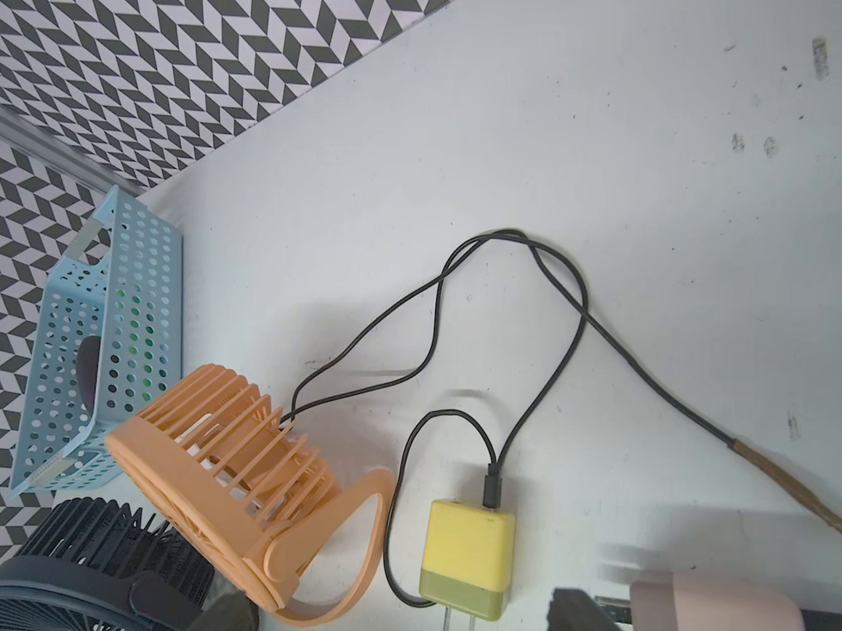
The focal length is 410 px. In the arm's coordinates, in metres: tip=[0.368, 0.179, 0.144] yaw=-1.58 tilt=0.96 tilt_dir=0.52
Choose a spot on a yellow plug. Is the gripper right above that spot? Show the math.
Yellow plug: at (465, 552)
Spot straight below the gripper: (538, 562)
Offset right in the picture ≈ -0.023 m
Offset up in the picture ≈ 0.005 m
Picture right, in the arm's axes = (cos(yaw), sin(yaw)) = (cos(-1.58), sin(-1.58)) = (-0.009, -1.000)
Picture up, in the arm's axes = (-sin(yaw), cos(yaw)) = (1.000, -0.009)
Move = offset right × picture right + offset up × picture up = -0.023 × (-0.009, -1.000) + 0.005 × (1.000, -0.009) = (0.005, 0.023) m
New position = tip + move = (0.368, 0.179) + (0.005, 0.023) = (0.373, 0.202) m
Length of the move = √(0.005² + 0.023²) = 0.024 m
Lined up (within 0.02 m)? 0.024 ≥ 0.02, so no
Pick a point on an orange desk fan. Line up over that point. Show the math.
Orange desk fan: at (226, 491)
Spot straight below the gripper: (538, 562)
Offset right in the picture ≈ -0.104 m
Offset up in the picture ≈ 0.027 m
Picture right, in the arm's axes = (cos(yaw), sin(yaw)) = (cos(-1.58), sin(-1.58)) = (-0.009, -1.000)
Picture up, in the arm's axes = (-sin(yaw), cos(yaw)) = (1.000, -0.009)
Move = offset right × picture right + offset up × picture up = -0.104 × (-0.009, -1.000) + 0.027 × (1.000, -0.009) = (0.028, 0.104) m
New position = tip + move = (0.368, 0.179) + (0.028, 0.104) = (0.396, 0.283) m
Length of the move = √(0.028² + 0.104²) = 0.108 m
Lined up before moving (within 0.02 m)? 0.108 ≥ 0.02, so no
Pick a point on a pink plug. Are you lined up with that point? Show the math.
Pink plug: at (722, 630)
Spot straight below the gripper: (538, 562)
Offset right in the picture ≈ 0.064 m
Offset up in the picture ≈ -0.013 m
Picture right, in the arm's axes = (cos(yaw), sin(yaw)) = (cos(-1.58), sin(-1.58)) = (-0.009, -1.000)
Picture up, in the arm's axes = (-sin(yaw), cos(yaw)) = (1.000, -0.009)
Move = offset right × picture right + offset up × picture up = 0.064 × (-0.009, -1.000) + (-0.013) × (1.000, -0.009) = (-0.014, -0.064) m
New position = tip + move = (0.368, 0.179) + (-0.014, -0.064) = (0.354, 0.115) m
Length of the move = √((-0.014)² + (-0.064)²) = 0.066 m
Lined up (within 0.02 m)? 0.066 ≥ 0.02, so no
